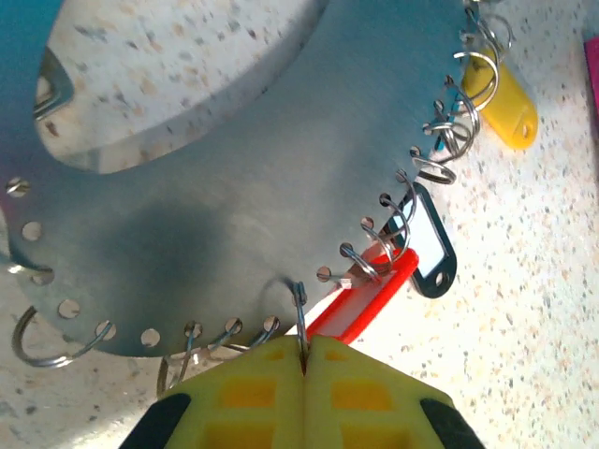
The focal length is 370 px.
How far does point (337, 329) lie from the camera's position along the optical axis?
0.097 metres

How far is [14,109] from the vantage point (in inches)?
3.07

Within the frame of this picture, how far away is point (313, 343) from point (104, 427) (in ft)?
0.210

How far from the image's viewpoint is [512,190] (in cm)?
15.4

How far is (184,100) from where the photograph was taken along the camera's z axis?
0.100 meters

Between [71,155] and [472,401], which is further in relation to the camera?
[472,401]

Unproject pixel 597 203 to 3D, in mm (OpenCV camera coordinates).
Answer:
(149, -10, 180)

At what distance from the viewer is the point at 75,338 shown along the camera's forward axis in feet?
0.274

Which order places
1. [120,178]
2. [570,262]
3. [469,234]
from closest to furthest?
[120,178], [469,234], [570,262]

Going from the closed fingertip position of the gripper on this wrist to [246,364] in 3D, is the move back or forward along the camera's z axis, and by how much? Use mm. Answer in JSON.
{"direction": "back", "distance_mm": 18}

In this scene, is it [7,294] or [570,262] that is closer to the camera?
[7,294]

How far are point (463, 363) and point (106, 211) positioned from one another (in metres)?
0.144

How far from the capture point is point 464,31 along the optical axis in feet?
0.415

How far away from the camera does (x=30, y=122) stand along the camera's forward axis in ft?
0.258

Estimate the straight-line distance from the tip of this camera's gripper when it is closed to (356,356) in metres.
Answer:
0.019

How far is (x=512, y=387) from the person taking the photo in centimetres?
16.3

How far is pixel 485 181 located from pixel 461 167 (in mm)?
14

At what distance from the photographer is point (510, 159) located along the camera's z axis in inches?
6.02

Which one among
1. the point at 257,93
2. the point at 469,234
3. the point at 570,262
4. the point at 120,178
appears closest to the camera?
the point at 120,178

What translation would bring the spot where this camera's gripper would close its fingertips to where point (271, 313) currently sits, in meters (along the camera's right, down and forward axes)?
(-0.009, -0.010, 0.003)

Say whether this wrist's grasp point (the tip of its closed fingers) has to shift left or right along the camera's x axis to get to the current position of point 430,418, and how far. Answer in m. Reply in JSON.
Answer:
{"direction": "right", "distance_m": 0.020}

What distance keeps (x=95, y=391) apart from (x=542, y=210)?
18.5 centimetres

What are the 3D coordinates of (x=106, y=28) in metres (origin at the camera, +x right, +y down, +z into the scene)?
(-0.049, -0.050, 0.092)

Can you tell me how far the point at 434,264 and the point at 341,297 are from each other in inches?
2.03

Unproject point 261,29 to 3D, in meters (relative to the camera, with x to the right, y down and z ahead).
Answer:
(-0.011, -0.058, 0.108)

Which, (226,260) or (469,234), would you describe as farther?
(469,234)

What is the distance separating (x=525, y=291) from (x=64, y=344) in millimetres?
176
